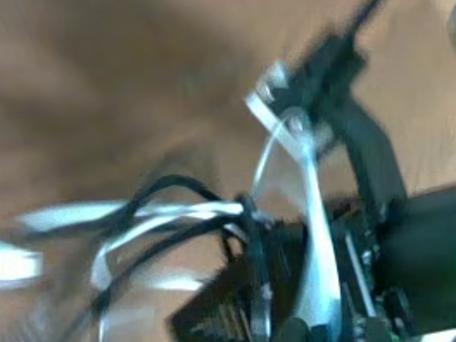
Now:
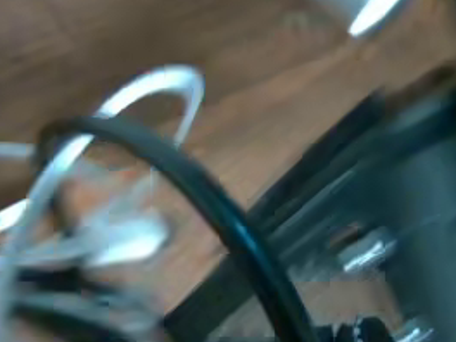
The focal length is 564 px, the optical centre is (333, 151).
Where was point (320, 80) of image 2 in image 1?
[205, 140]
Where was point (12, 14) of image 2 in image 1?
out of view
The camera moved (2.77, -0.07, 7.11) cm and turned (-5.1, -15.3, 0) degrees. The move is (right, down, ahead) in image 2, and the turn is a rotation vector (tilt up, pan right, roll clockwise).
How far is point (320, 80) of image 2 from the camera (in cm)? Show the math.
Same point in image 1: (205, 140)
Lens distortion: small
With the camera's turn undone = (205, 140) rotated by (5.1, 15.3, 0) degrees = (358, 90)
Shift in x = 358 - 320 = 38 px
Pixels from centre = 358 - 333 = 25 px
Depth = (focal length * move right - pixels from centre * move ahead) / shift = (564 * 2.77 - 25 * 7.11) / 38 = (1562.28 - 177.75) / 38 = 1384.53 / 38 = 36.4 cm
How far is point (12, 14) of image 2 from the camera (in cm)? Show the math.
Same point in image 1: out of view, so can't triangulate
Depth ≈ 27.6 cm
